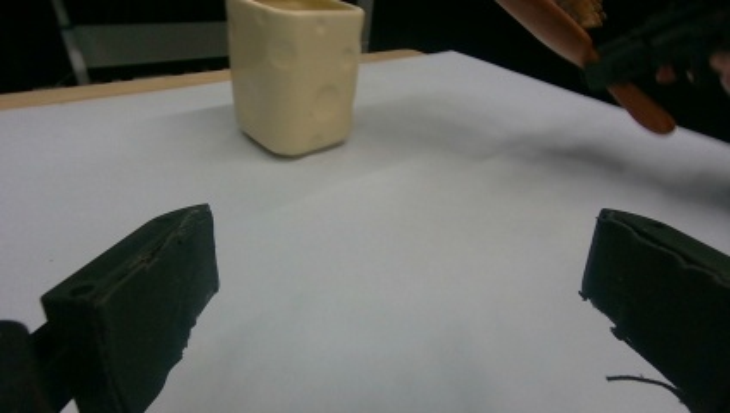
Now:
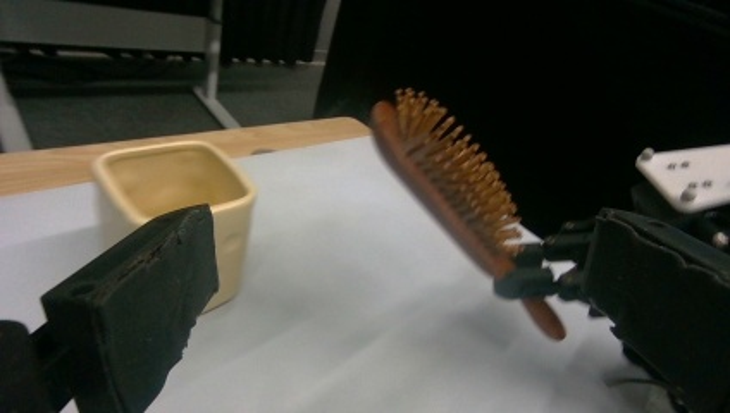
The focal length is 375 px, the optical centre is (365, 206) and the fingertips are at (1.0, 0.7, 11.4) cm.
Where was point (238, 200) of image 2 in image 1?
[346, 11]
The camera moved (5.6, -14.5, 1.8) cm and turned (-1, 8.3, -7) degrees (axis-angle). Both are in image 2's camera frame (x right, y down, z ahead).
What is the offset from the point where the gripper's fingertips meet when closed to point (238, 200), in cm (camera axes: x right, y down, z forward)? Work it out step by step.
In image 1: (346, 11)
Lens distortion: small
With the camera's turn undone = (346, 11) rotated by (1, -8.3, 7) degrees = (316, -4)
Shift in y = -4 - 200 = -204 px
Pixels from centre = -4 - 206 = -210 px
Depth = (focal length · move down - pixels from centre · move ahead) / shift = (375 · (-14.5) - (-210) · 1.8) / (-204) = (-5437.5 - (-378)) / (-204) = -5059.5 / (-204) = 24.8 cm
Right of the camera = (x - centre x) · depth / focal length = (238 - 365) · 24.8 / 375 = -8.4 cm
Down from the camera = (y - centre y) · depth / focal length = (200 - 206) · 24.8 / 375 = -0.4 cm
Offset = (right, down, depth) - fingertips = (-8.4, -0.4, 24.8) - (1.0, 0.7, 11.4) = (-9.4, -1.1, 13.4) cm
Between the fingers? no
